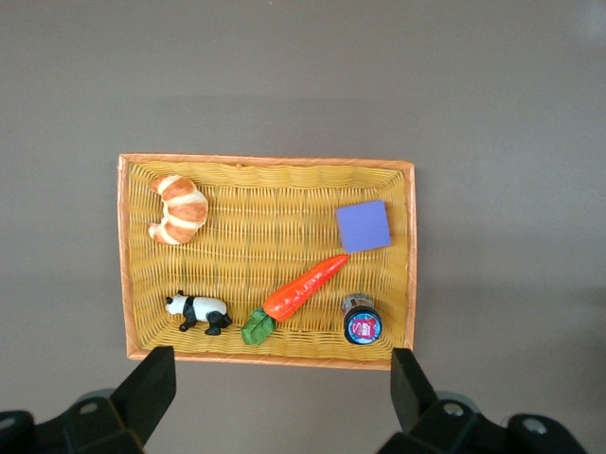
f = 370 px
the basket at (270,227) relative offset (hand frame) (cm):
left by 4.4; up by 3.4; forward by 38.9
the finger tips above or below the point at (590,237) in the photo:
below
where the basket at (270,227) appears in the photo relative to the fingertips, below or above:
above
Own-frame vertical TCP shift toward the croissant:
up
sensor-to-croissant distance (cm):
50.0
